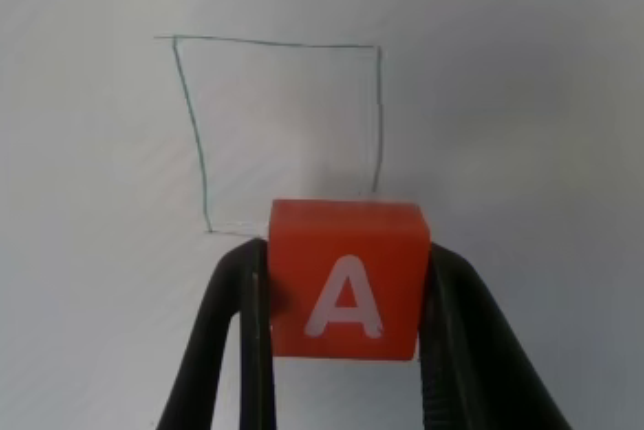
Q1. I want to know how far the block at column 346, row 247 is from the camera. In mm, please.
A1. I'd estimate 109mm.

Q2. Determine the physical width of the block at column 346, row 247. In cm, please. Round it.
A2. Something like 3cm.

